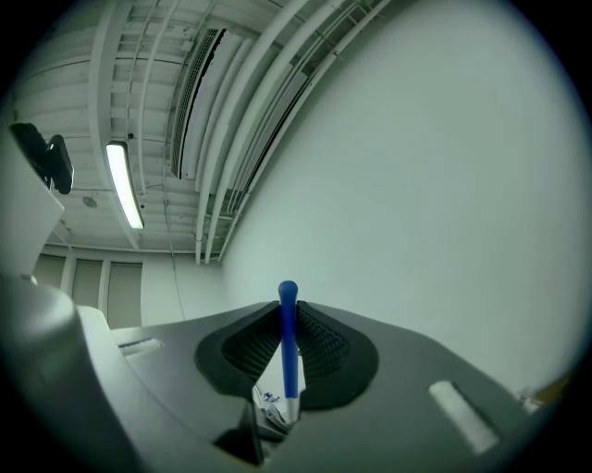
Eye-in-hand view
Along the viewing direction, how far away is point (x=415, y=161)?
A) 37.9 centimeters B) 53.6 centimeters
A
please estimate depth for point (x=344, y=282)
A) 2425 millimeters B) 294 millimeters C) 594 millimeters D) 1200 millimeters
C
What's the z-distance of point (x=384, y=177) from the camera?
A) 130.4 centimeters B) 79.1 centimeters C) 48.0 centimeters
C
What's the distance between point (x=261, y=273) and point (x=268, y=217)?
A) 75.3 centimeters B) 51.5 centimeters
B
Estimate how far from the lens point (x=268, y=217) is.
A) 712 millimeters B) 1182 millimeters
B
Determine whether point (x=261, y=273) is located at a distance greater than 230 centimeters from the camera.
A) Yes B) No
B
